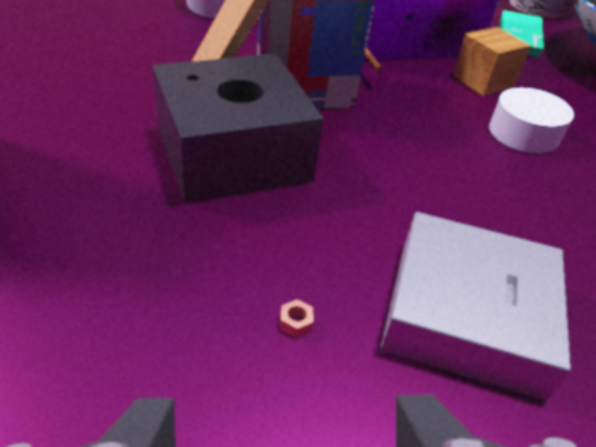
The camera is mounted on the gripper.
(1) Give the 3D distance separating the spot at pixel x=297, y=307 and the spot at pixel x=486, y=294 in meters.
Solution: 0.08 metres
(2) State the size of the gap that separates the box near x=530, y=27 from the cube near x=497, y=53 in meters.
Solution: 0.04 metres
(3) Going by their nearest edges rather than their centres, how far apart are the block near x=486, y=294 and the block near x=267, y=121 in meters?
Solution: 0.06 metres
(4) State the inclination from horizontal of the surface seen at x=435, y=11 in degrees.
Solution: 90°
